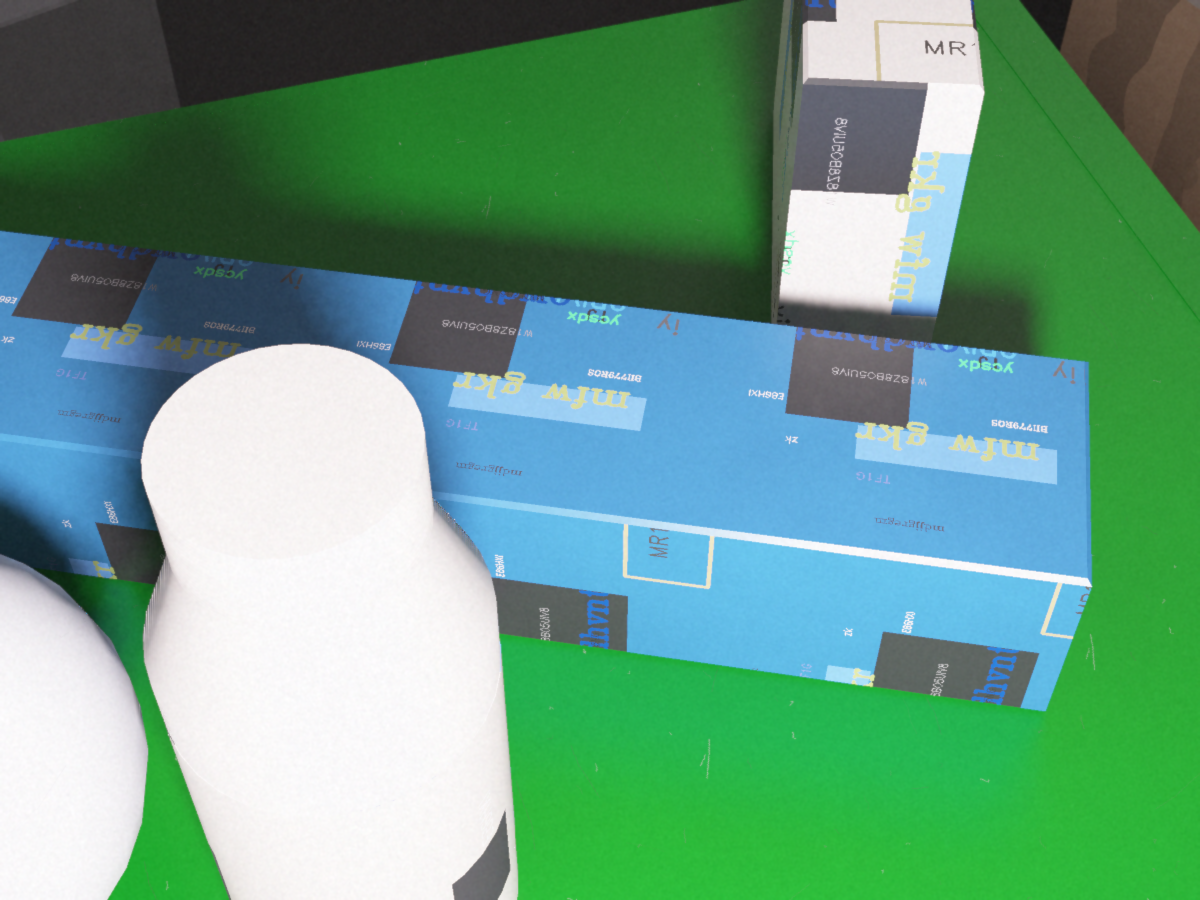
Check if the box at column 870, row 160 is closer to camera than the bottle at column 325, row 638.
nope
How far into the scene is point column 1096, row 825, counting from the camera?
27.2 centimetres
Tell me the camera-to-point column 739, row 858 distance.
26.8 centimetres
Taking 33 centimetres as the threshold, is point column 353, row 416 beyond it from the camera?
nope
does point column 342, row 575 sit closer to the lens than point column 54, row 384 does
yep
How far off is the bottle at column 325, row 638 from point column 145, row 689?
11.1 centimetres
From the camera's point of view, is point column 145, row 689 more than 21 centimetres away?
yep
